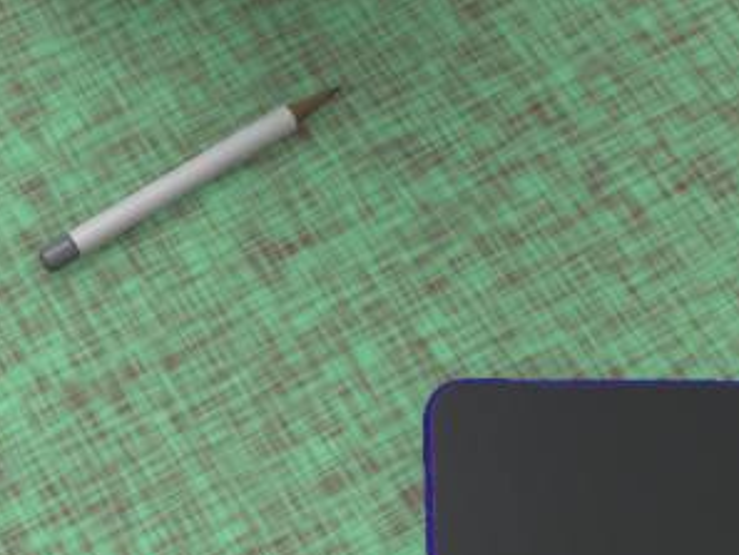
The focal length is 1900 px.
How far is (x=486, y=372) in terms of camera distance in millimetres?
521

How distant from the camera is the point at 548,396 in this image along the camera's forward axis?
51.0 centimetres

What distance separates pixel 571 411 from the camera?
509 millimetres

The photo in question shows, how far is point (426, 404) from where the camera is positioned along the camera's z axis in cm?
50.9

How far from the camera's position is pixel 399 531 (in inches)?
19.74
